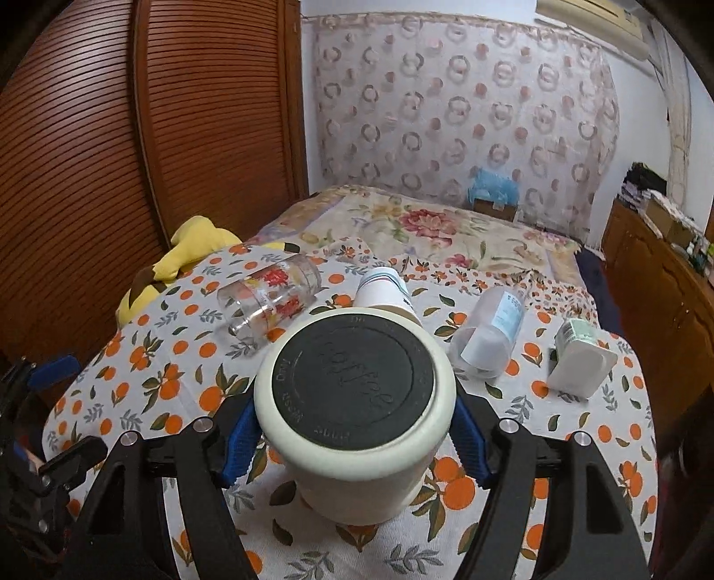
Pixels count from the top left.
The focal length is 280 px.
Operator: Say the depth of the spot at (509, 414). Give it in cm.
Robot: About 20.0 centimetres.
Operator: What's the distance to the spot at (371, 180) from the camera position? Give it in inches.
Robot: About 80.9 inches.
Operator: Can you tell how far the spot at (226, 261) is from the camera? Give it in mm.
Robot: About 405 millimetres.
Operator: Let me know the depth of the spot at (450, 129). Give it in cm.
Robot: About 157.8 centimetres.
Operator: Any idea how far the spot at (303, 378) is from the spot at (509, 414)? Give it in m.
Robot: About 0.205 metres.
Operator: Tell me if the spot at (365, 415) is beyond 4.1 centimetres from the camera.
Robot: Yes.
